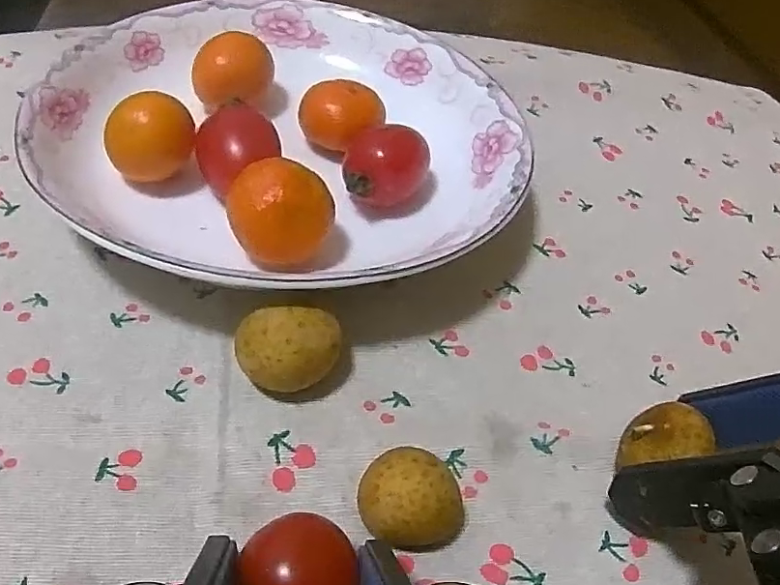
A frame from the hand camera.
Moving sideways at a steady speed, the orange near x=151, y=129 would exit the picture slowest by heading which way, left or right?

right

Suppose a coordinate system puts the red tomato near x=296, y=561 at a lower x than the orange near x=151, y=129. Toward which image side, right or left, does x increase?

left

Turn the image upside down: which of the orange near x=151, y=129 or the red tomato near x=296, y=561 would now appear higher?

the red tomato

